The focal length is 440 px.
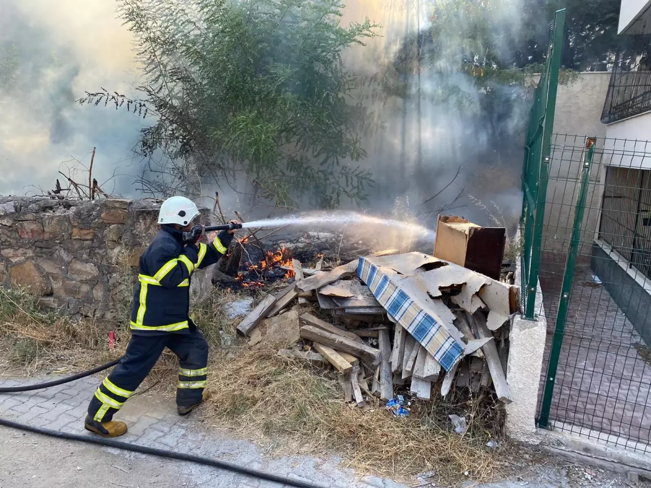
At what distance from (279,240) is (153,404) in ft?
13.6

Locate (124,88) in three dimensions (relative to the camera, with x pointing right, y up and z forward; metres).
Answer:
(-4.05, 3.14, 8.84)

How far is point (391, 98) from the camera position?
380 inches

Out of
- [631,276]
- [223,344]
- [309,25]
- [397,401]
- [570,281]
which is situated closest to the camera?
[570,281]

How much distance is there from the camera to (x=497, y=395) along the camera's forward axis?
3365 mm

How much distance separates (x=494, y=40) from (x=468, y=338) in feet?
30.8

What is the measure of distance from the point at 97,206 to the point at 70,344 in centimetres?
152

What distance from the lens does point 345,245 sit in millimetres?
7164

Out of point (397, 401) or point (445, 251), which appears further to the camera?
point (445, 251)

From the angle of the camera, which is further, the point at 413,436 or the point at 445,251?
the point at 445,251

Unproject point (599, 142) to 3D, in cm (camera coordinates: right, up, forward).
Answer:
(549, 203, 880)

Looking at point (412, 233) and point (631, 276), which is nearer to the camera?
point (631, 276)

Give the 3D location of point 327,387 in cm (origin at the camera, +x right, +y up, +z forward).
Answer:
(2, -126, 386)

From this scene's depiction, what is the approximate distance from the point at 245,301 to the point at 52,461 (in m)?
2.31

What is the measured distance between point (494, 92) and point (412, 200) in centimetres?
288

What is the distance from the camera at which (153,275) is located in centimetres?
332

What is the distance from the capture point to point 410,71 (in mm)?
9672

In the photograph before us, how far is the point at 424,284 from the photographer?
4059mm

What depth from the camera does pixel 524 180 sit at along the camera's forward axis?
7609 millimetres

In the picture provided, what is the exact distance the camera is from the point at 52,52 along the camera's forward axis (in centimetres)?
870

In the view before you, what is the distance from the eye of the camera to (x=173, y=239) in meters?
3.42

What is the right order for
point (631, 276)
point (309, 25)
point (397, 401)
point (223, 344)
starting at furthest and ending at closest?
point (309, 25) > point (631, 276) > point (223, 344) > point (397, 401)

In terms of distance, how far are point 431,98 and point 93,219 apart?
298 inches
